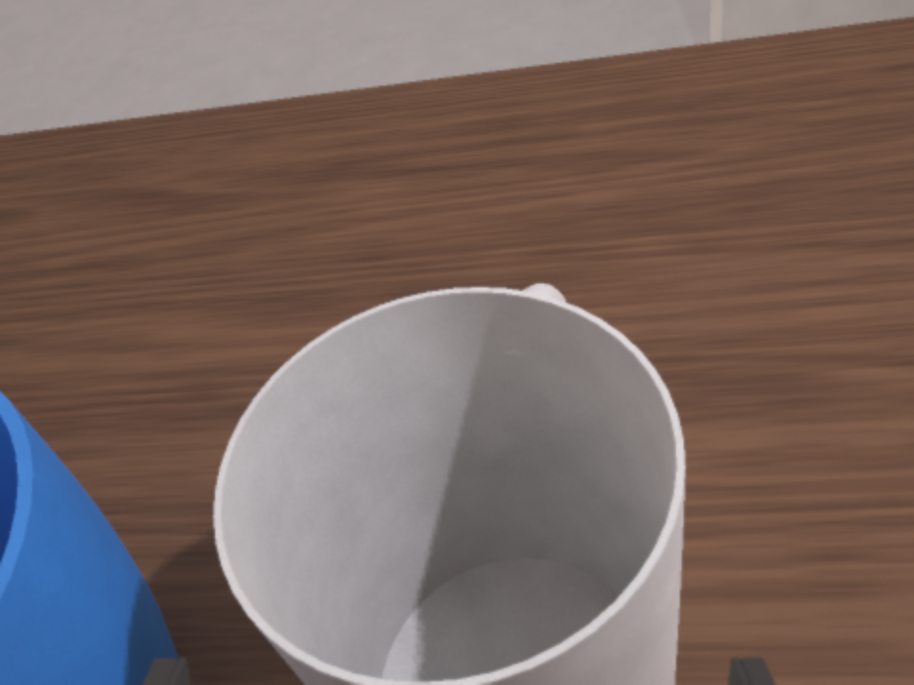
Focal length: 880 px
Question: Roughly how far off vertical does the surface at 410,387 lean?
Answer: 1 deg

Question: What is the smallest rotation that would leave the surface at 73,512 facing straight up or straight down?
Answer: 89 deg

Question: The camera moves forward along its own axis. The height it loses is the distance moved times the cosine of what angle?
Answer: 43 deg

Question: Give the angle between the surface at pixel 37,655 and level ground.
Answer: 89 deg

